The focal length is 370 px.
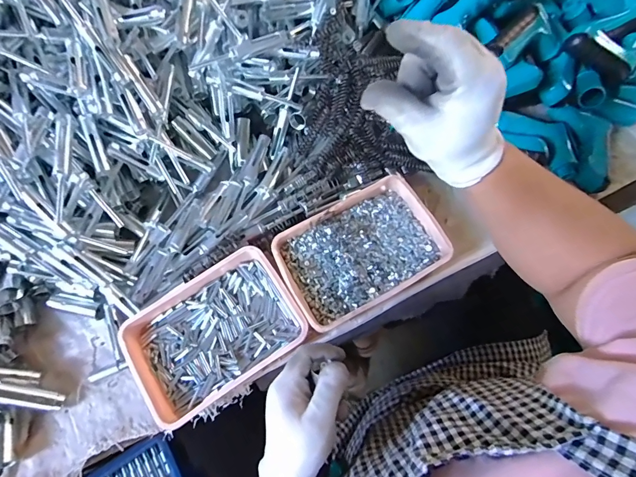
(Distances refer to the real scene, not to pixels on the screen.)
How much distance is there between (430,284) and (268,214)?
0.232 meters

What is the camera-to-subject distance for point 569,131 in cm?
53.7

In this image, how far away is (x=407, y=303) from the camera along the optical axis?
0.494 meters

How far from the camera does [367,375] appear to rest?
3.221 ft

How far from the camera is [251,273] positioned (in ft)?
1.615

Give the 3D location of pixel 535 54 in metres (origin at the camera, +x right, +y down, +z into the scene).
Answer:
(0.300, -0.252, 0.514)

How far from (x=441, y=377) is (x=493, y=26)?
0.503 meters

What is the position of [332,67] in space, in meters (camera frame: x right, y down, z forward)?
(0.020, -0.240, 0.524)

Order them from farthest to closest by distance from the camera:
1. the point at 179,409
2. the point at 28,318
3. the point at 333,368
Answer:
1. the point at 28,318
2. the point at 179,409
3. the point at 333,368

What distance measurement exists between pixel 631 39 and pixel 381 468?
67.5 cm

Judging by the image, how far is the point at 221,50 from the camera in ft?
1.630

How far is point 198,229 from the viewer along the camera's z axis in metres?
0.511

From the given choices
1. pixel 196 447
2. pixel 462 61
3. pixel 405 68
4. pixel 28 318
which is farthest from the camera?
pixel 196 447

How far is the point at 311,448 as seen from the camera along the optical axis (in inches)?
12.40

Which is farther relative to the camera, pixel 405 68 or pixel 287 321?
pixel 287 321

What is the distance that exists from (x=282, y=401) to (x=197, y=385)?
16.3cm

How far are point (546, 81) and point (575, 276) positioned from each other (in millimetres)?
314

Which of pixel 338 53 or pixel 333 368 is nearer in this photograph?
pixel 333 368

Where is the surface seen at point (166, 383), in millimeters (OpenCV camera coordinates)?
(-181, 174, 449)

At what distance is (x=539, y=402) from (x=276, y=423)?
21.2cm

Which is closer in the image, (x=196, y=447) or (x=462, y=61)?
(x=462, y=61)

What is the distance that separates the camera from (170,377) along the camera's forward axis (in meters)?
0.451

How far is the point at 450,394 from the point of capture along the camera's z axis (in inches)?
13.42
